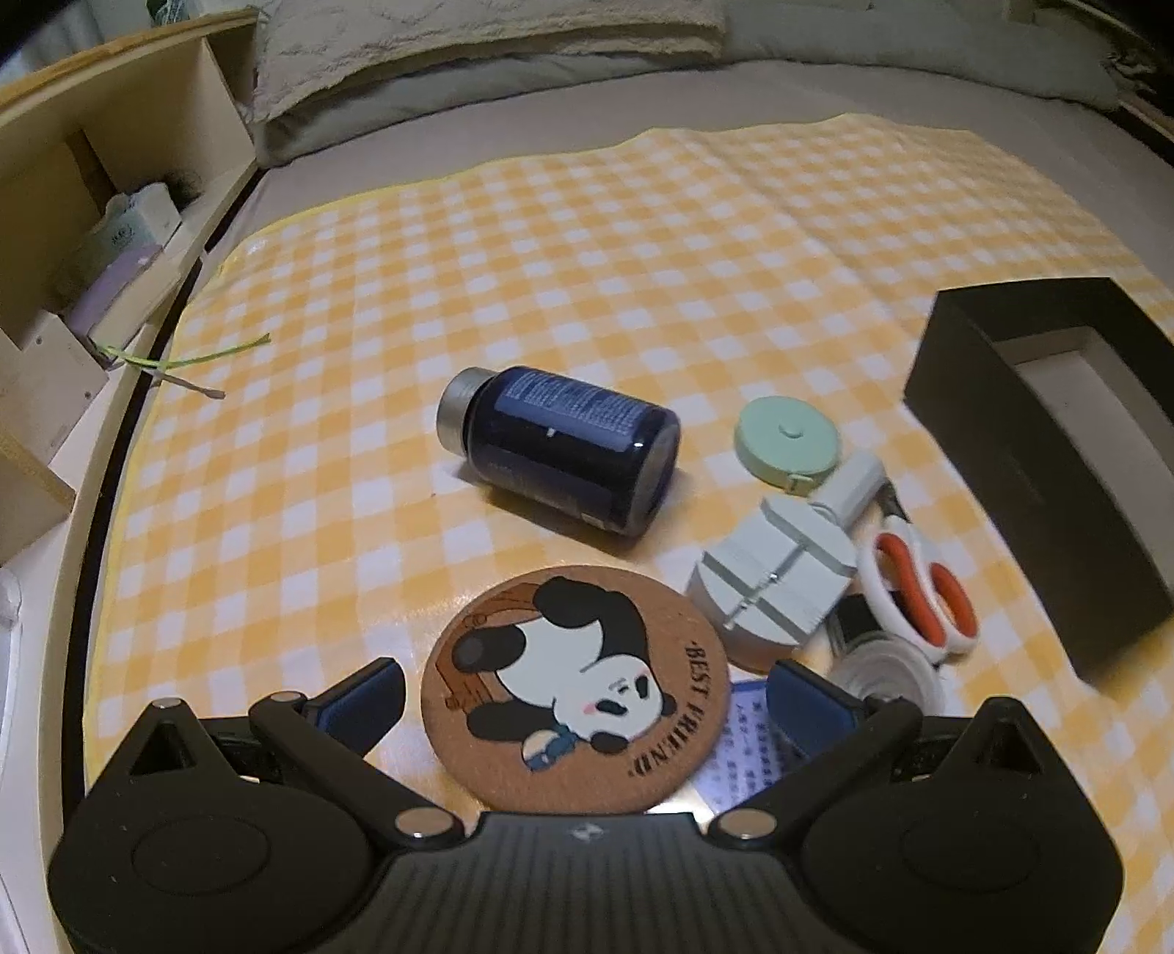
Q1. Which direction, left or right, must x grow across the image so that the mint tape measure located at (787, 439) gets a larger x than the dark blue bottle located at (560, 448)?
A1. right

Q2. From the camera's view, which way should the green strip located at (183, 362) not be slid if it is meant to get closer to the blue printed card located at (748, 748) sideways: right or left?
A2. left

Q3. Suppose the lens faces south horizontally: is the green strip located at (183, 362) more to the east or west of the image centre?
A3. east

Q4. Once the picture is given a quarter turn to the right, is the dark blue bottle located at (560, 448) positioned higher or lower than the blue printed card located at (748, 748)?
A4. higher

